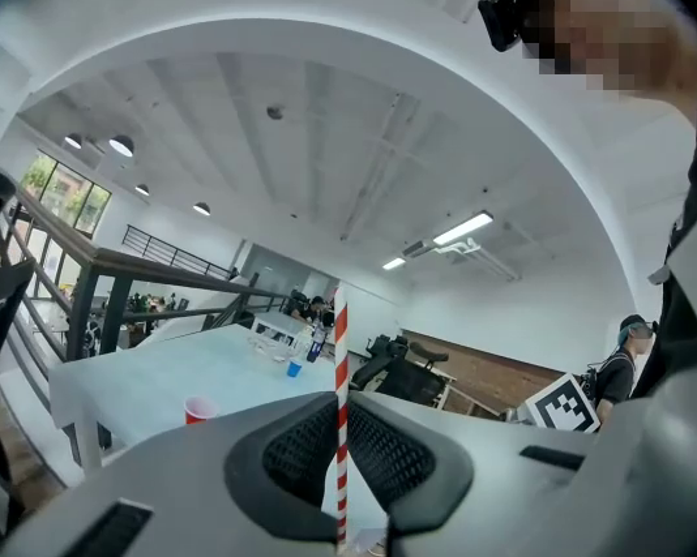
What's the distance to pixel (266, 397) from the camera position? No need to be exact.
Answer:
61 cm
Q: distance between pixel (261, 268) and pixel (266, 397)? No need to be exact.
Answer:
614 cm
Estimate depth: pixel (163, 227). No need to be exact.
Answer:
496 cm
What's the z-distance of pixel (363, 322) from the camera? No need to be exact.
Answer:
626 cm
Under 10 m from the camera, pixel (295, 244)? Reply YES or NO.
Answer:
YES
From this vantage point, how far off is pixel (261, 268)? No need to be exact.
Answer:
614 cm
